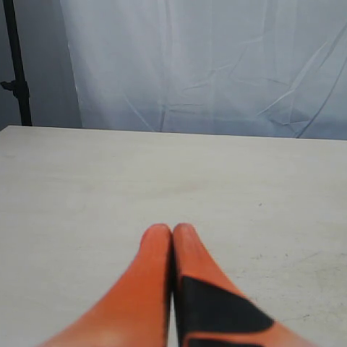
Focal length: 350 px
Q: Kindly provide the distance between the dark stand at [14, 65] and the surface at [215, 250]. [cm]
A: 56.3
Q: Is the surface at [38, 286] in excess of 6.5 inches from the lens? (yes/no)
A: yes
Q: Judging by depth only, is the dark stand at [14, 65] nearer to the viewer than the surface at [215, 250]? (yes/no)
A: no
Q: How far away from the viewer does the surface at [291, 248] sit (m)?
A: 0.411
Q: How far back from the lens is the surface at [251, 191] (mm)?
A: 508
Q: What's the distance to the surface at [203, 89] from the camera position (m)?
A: 0.712
